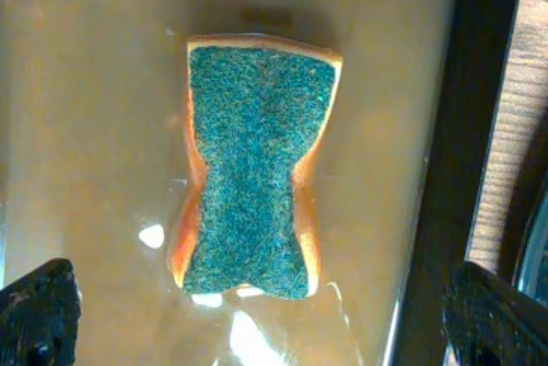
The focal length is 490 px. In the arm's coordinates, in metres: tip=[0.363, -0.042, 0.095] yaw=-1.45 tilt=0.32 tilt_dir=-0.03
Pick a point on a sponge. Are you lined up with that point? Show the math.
Sponge: at (252, 167)
Where the gripper would land: (250, 184)
Offset right in the image ~ 0.001 m
Offset up in the image ~ 0.006 m
Image right, in the arm's axes = (cos(yaw), sin(yaw)) = (cos(-1.45), sin(-1.45)) = (0.121, -0.993)
Image up, in the arm's axes = (-sin(yaw), cos(yaw)) = (0.993, 0.121)
Move = offset right * image right + offset up * image up = 0.001 * (0.121, -0.993) + 0.006 * (0.993, 0.121) = (0.006, 0.000) m
New position = tip + move = (0.363, -0.042) + (0.006, 0.000) = (0.369, -0.042) m
Length of the move = sqrt(0.006**2 + 0.000**2) = 0.006 m
Lined up (within 0.02 m)? 0.006 < 0.02, so yes
